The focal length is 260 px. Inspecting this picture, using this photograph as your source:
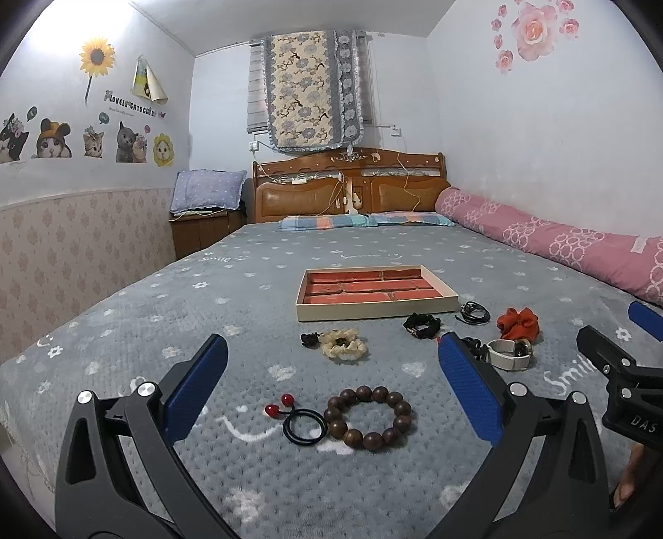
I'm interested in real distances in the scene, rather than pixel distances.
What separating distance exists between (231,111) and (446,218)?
7.131 feet

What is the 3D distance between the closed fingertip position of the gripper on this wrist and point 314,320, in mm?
358

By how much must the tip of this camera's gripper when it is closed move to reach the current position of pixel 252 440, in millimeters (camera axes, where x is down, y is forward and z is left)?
(140, 73, 79)

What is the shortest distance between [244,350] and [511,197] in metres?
1.63

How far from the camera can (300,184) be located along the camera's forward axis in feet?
7.02

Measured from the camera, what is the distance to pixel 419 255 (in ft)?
3.11

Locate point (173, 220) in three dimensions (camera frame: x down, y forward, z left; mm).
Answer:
(-377, 1876, 1348)

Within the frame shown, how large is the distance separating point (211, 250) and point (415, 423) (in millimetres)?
1211

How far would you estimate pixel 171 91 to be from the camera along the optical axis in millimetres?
1610

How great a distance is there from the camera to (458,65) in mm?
1443

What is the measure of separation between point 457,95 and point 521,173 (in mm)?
1012

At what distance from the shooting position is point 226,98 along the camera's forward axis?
6.563 feet

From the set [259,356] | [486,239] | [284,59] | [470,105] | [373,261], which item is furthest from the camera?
[284,59]

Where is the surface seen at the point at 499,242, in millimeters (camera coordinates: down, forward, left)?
(-114, 1136, -884)

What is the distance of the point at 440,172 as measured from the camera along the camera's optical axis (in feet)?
7.09

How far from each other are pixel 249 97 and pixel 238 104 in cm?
14.5

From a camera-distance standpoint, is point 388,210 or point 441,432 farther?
point 388,210

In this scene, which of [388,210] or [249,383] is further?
[388,210]

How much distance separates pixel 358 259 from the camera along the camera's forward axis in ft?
3.00

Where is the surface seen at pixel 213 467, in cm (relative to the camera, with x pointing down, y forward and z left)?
(18.7, 16.1, 10.8)

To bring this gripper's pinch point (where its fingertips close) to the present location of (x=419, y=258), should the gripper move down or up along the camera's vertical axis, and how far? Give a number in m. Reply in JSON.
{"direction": "up", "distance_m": 0.055}

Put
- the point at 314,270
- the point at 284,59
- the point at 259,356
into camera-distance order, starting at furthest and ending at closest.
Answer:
the point at 284,59
the point at 314,270
the point at 259,356

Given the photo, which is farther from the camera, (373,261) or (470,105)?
(470,105)

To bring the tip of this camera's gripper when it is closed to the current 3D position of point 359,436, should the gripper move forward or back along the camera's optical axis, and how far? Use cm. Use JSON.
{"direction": "forward", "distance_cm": 7.2}

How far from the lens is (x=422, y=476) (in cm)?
15.6

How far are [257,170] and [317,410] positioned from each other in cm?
226.5

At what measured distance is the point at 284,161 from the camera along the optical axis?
7.087 feet
